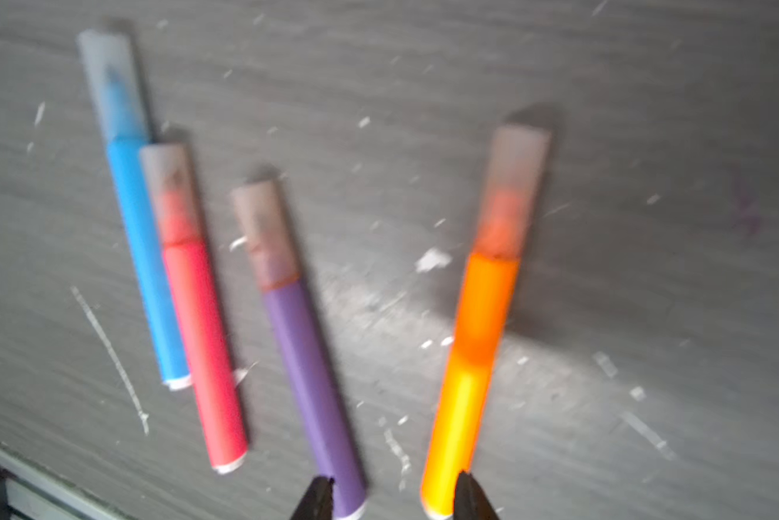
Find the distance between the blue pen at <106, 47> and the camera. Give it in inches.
5.7 inches.

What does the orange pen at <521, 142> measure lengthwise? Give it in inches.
5.2 inches.

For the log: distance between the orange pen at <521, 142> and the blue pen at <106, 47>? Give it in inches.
5.9 inches.

